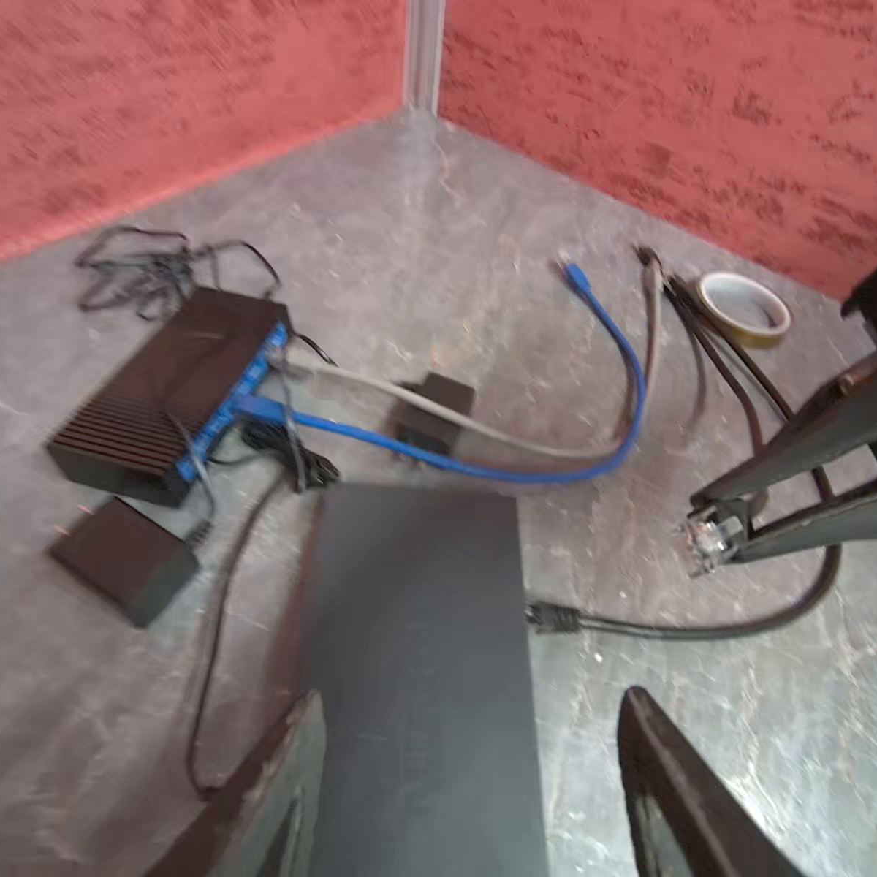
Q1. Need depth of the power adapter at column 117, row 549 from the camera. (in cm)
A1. Approximately 22.5cm

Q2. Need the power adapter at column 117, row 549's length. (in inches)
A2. Approximately 2.1in

